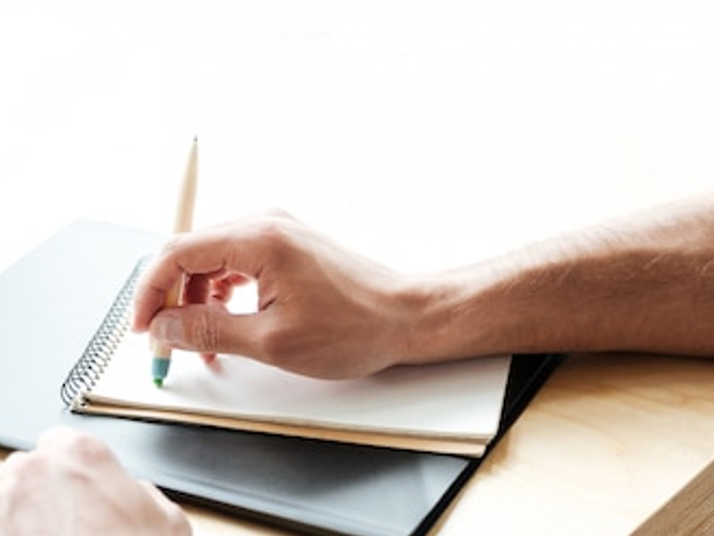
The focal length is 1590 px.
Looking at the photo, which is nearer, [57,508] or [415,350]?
[57,508]

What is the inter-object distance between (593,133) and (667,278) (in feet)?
0.87

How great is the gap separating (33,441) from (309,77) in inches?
20.6

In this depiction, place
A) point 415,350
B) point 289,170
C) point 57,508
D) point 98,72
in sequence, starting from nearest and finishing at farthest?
point 57,508
point 415,350
point 289,170
point 98,72

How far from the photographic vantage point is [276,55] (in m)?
1.33

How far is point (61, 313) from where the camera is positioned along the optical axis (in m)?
0.95

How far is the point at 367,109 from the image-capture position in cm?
122

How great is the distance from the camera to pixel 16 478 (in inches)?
30.1

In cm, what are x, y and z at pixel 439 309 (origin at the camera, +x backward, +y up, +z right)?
(-90, -2, 5)

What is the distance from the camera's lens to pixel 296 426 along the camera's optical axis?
0.84m

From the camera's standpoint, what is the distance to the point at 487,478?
2.71ft

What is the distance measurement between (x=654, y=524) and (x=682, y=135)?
0.44m

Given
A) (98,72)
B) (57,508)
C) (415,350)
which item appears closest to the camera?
(57,508)

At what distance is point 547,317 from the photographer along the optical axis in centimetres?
91

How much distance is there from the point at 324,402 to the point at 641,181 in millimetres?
351

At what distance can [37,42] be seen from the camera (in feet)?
9.70

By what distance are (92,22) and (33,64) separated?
20 centimetres

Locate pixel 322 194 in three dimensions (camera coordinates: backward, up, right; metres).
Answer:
(-1.08, 0.05, -0.02)

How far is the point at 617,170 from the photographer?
3.67 ft

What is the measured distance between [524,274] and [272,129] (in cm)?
32

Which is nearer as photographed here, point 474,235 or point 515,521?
point 515,521

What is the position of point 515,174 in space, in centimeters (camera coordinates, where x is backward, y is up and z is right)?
(-111, 7, 11)

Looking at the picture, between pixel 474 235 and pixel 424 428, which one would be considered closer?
pixel 424 428
